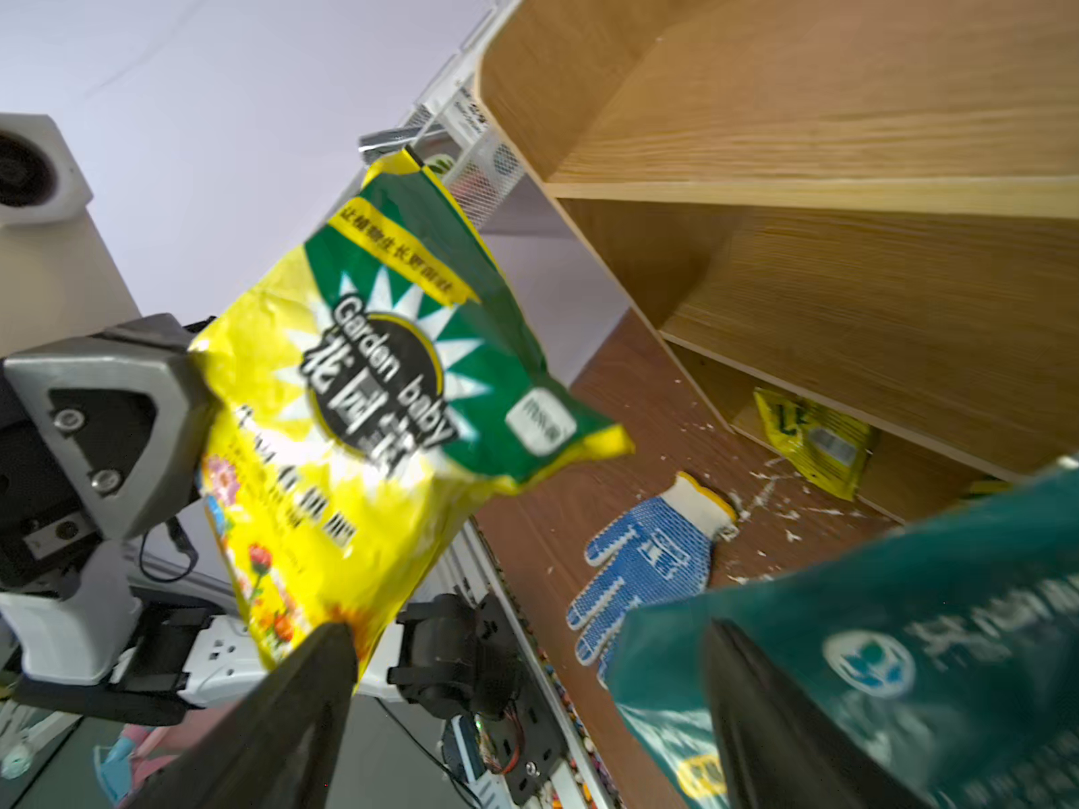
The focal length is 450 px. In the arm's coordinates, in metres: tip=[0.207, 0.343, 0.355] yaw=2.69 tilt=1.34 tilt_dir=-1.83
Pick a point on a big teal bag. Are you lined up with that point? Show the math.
Big teal bag: at (972, 644)
Going straight down, the gripper lands at: (597, 690)
Error right in the image ≈ 0.075 m
Error up in the image ≈ 0.005 m
Image right, in the arm's axes = (cos(yaw), sin(yaw)) = (cos(2.69), sin(2.69)) = (-0.900, 0.436)
Image up, in the arm's axes = (-sin(yaw), cos(yaw)) = (-0.436, -0.900)
Move = error right × image right + error up × image up = 0.075 × (-0.900, 0.436) + 0.005 × (-0.436, -0.900) = (-0.070, 0.028) m
Target = tip + move = (0.207, 0.343) + (-0.070, 0.028) = (0.137, 0.371) m
Length of the move = √((-0.070)² + 0.028²) = 0.075 m
Lined up (within 0.02 m)? 0.075 ≥ 0.02, so no
